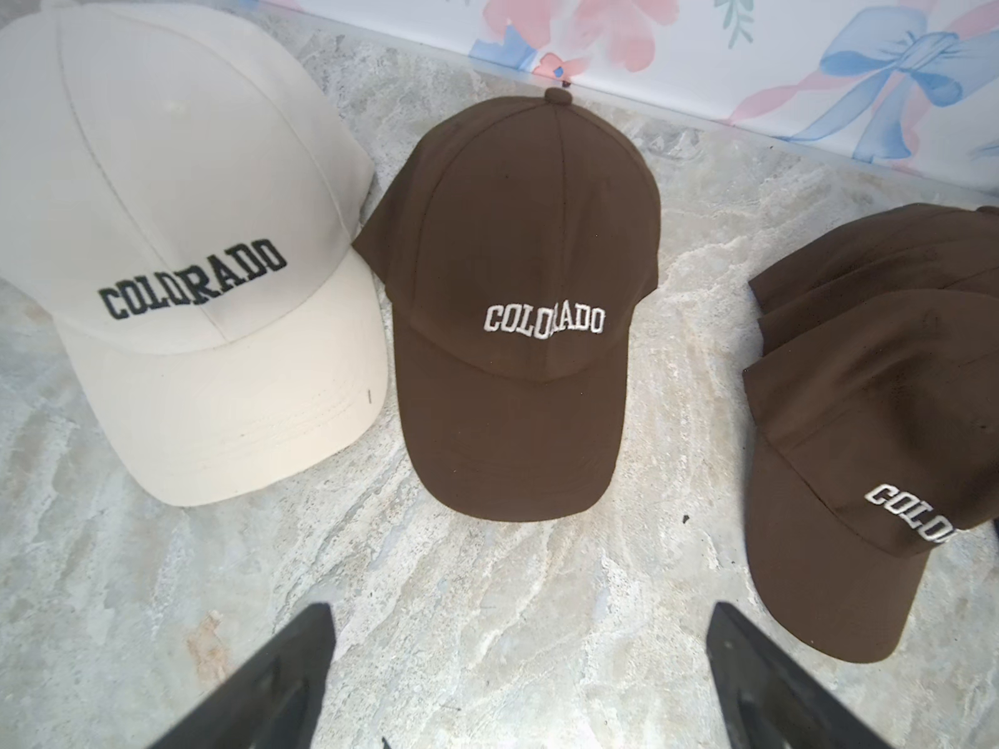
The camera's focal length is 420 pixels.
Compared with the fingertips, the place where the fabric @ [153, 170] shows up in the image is higher.
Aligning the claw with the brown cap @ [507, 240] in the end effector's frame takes 7 mm left and 51 mm up.
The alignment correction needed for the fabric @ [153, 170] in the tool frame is 153 mm left and 83 mm up.
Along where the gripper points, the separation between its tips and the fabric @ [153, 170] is 130 mm.
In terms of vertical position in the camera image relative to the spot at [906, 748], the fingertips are further up.
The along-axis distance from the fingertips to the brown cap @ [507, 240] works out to 159 mm.
